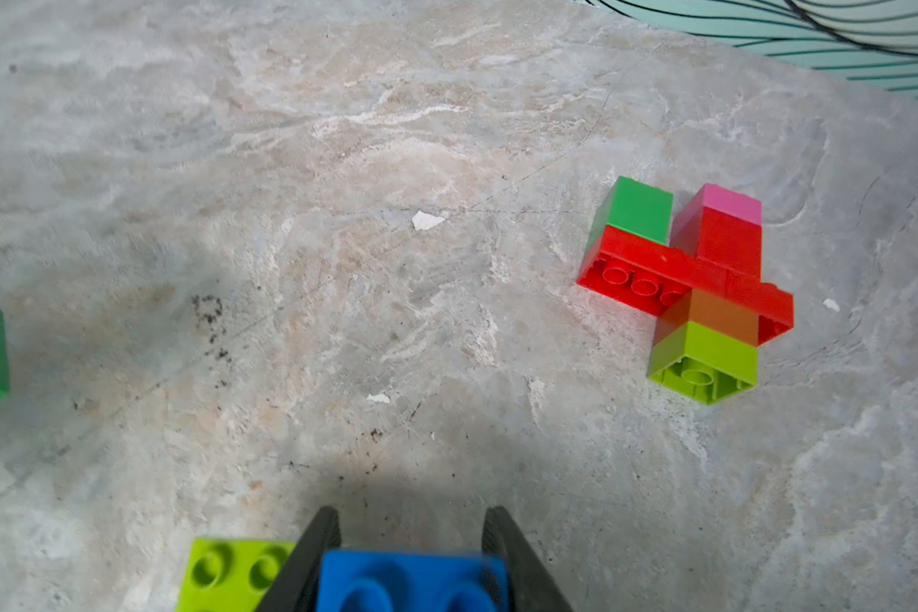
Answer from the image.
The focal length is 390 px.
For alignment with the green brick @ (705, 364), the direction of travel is right.
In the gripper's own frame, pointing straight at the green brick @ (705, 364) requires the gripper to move down.
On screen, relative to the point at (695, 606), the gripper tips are higher.
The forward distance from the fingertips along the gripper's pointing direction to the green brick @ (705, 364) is 3.8 inches.
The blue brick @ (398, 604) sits 1.2 inches from the gripper's fingertips.
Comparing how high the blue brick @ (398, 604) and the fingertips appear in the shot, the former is lower.
